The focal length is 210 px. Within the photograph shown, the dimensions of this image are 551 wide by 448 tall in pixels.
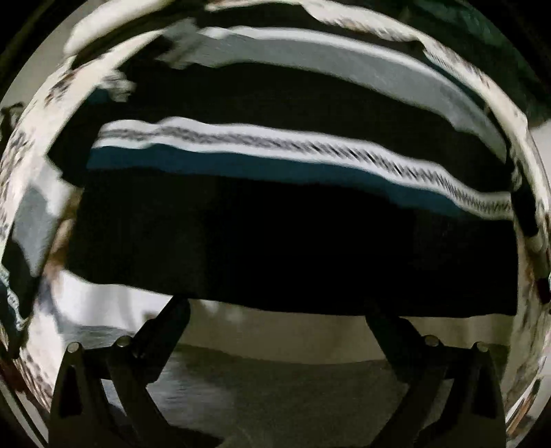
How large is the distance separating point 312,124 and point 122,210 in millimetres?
133

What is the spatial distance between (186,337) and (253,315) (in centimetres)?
4.7

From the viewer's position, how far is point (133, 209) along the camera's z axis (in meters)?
0.114

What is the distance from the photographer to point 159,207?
0.115 metres

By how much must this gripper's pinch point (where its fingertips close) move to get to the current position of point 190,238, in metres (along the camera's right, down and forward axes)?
(-0.049, -0.032, -0.015)

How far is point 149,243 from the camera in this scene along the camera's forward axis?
0.375 feet

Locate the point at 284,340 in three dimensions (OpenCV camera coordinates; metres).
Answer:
(0.005, 0.063, 0.116)

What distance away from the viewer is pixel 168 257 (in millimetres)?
115

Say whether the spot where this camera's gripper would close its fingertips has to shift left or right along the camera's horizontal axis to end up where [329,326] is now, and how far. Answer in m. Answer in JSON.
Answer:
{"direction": "right", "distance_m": 0.032}

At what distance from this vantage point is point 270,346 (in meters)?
0.115

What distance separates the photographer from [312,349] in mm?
116

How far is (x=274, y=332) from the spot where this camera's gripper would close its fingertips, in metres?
0.027

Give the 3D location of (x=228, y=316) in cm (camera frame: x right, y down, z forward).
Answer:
(-2.8, 4.8, 11.6)

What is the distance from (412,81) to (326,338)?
227 mm

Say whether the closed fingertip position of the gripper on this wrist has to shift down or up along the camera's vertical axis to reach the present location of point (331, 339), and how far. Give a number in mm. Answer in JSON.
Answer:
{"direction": "down", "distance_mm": 30}

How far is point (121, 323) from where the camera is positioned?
110mm

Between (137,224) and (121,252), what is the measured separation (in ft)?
0.076

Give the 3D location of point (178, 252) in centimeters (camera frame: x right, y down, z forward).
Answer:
(-5.7, 1.0, 11.5)

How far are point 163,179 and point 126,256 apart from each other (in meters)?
0.056

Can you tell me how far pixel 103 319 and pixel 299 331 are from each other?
14.2cm

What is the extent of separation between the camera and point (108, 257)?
0.112 metres

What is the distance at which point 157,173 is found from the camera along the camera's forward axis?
115 millimetres
